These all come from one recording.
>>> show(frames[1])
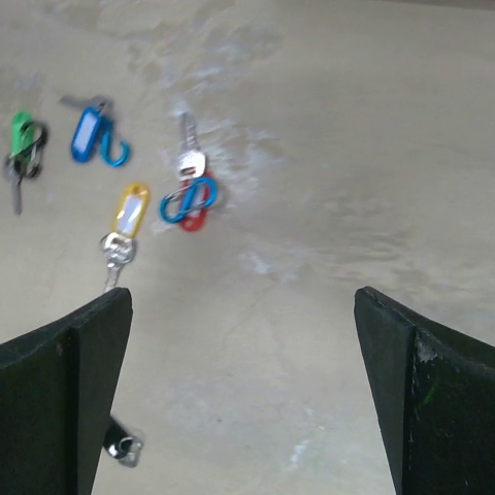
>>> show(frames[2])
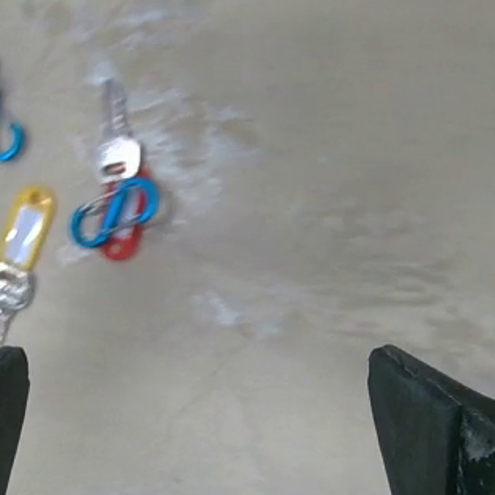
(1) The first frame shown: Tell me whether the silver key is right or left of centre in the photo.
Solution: left
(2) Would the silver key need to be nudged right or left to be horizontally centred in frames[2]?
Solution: right
